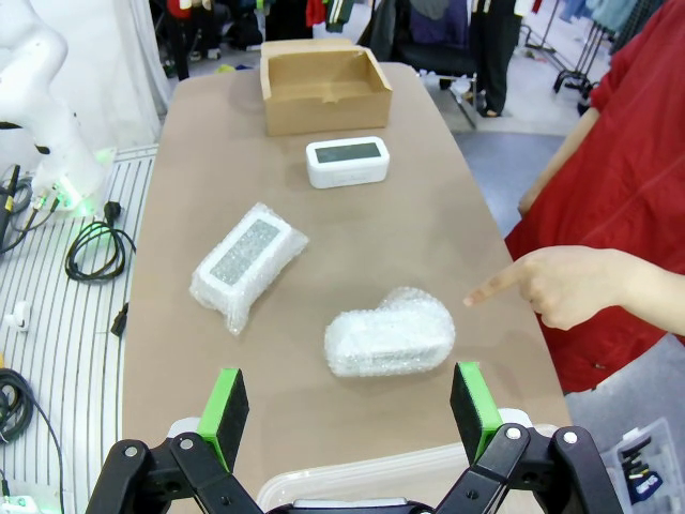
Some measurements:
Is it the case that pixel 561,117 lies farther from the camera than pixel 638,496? yes
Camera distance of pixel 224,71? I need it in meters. 1.97 m
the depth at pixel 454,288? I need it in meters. 0.56 m
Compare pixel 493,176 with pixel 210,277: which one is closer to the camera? pixel 210,277
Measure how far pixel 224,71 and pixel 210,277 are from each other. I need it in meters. 1.93 m
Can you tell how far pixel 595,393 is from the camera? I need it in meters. 1.38 m
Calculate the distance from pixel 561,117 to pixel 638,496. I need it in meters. 2.57 m
